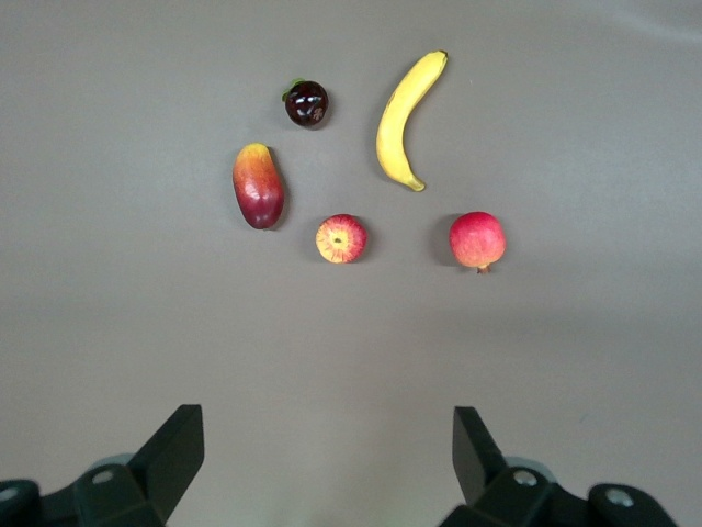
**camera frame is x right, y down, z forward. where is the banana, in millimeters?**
96, -267, 576

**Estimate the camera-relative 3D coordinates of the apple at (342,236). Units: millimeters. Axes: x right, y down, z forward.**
-16, -43, 586

